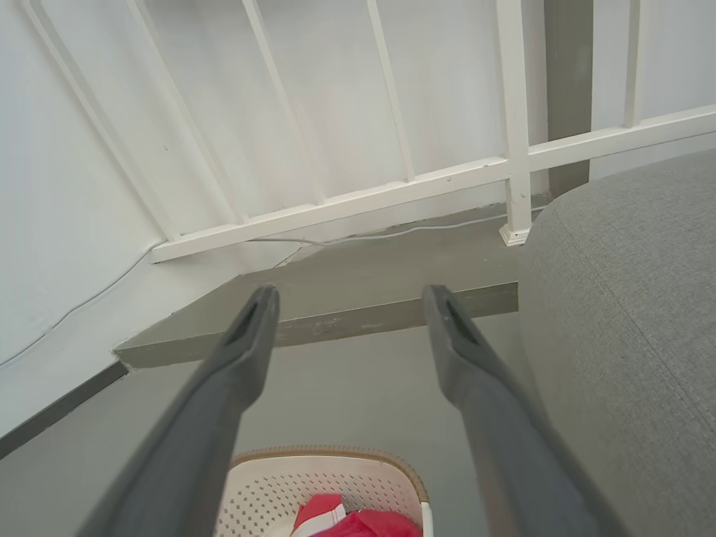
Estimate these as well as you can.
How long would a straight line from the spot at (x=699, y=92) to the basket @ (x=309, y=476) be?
36.6 in
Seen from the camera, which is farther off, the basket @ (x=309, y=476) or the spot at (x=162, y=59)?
the spot at (x=162, y=59)
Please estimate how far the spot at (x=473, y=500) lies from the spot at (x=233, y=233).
26.0 in
